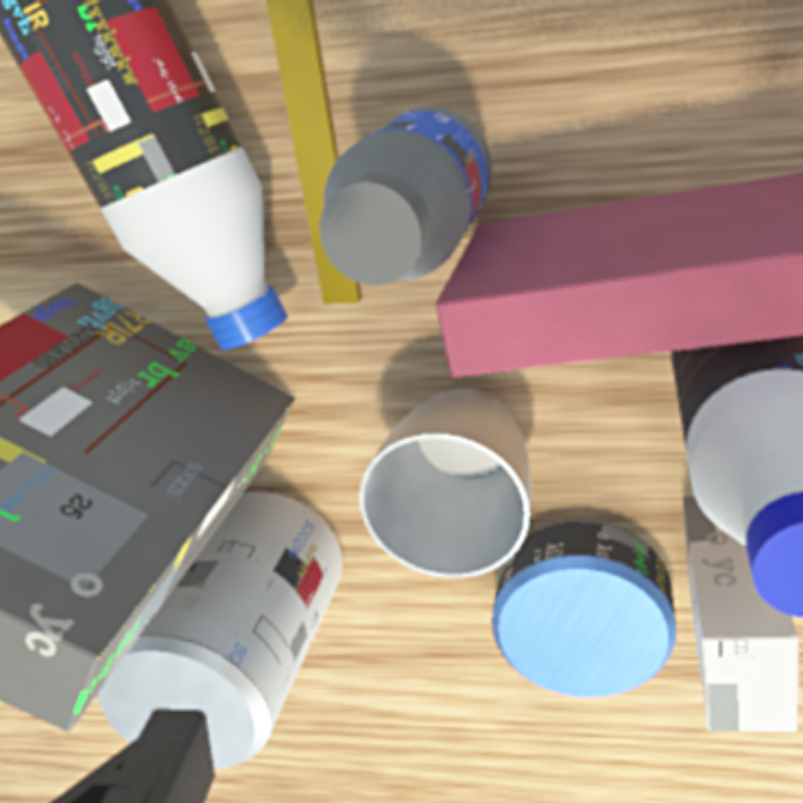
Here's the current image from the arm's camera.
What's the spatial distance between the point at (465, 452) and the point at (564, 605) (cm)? 8.2
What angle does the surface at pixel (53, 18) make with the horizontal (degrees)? 11
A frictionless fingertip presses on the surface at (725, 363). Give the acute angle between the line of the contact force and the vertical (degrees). 90
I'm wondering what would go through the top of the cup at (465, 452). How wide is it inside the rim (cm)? 6.4
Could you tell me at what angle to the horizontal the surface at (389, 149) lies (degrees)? 62
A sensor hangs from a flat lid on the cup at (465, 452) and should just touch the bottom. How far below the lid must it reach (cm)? 5.9
